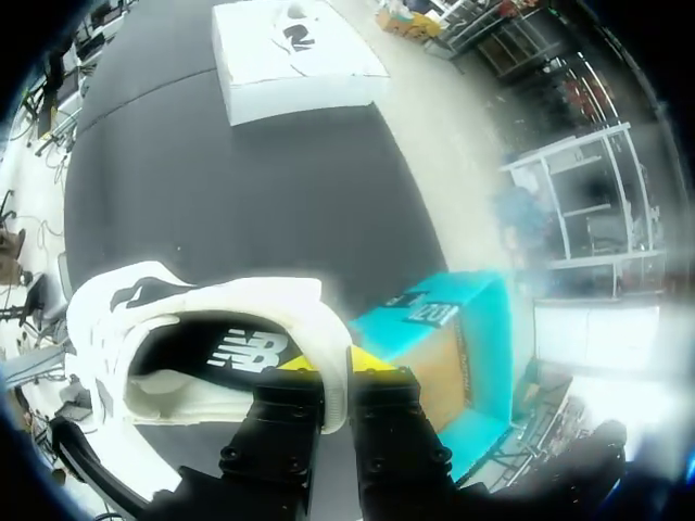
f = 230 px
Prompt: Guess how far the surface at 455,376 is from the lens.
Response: It's roughly 0.439 m from the lens.

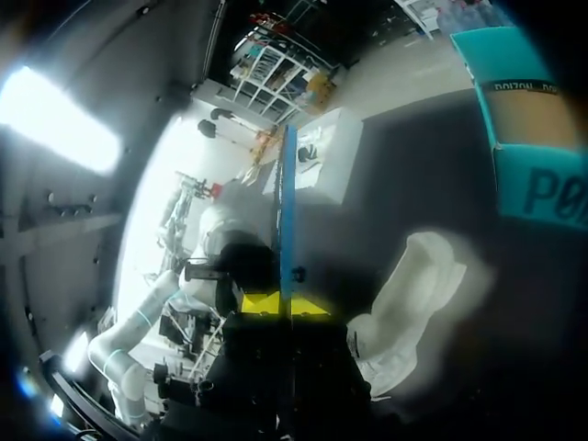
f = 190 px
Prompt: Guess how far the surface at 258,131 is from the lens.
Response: It's roughly 4.770 m from the lens.

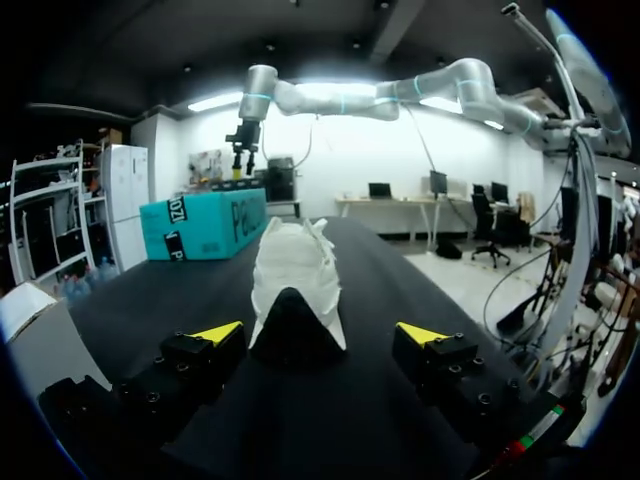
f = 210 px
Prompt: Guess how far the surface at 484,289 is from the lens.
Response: It's roughly 1.607 m from the lens.

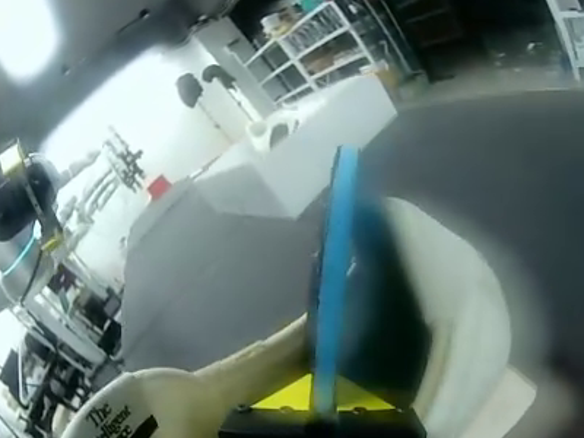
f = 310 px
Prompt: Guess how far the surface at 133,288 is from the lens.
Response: It's roughly 0.858 m from the lens.

